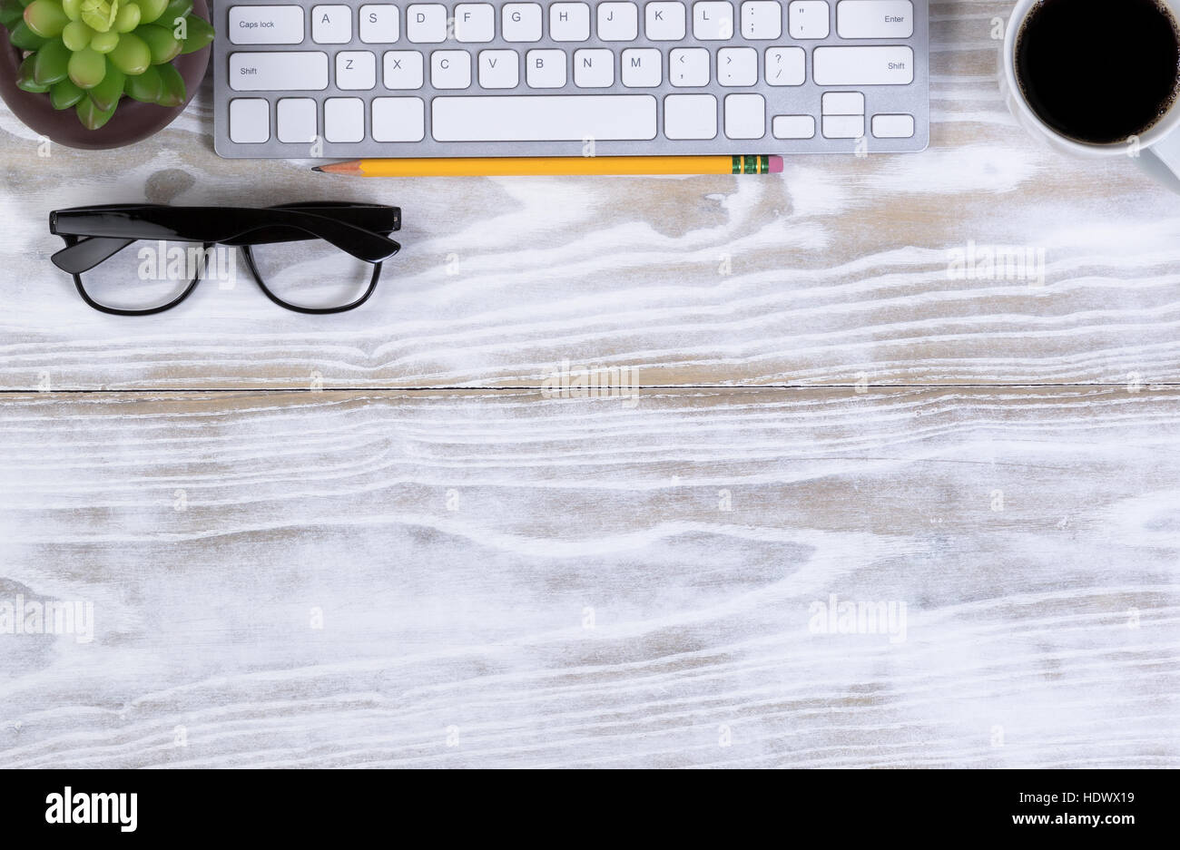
**Question:** Checking: how far is the shift key at (279,72) from my camera right now (m)? A rough figure will do. Format: JSON
**Answer:** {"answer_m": 0.44}

**Question:** Would you say the yellow pencil sits under 0.2 metres away from the camera? Format: JSON
**Answer:** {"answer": false}

**Question:** need distance the yellow pencil at (553,165) to the shift key at (279,72)
I need it in m. A rough figure will do. Format: JSON
**Answer:** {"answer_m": 0.11}

**Question:** Is the black eyeglasses less than 0.9 metres out from the lens? Format: JSON
**Answer:** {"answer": true}

**Question:** Compute the depth of the spot at (1161,523) in camera coordinates. I need it in m. A rough figure will do. Format: JSON
**Answer:** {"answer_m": 0.47}

**Question:** Between the spot at (848,329) and the spot at (1161,523), how far is it (m)? A rough figure will do. Format: JSON
**Answer:** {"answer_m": 0.15}

**Question:** How far off is the black eyeglasses at (211,244) from the spot at (1100,334) (m)? A rough figure will do. Format: JSON
**Answer:** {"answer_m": 0.37}

**Question:** Camera distance of the spot at (848,329) (m)? A rough figure will do. Format: JSON
**Answer:** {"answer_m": 0.47}

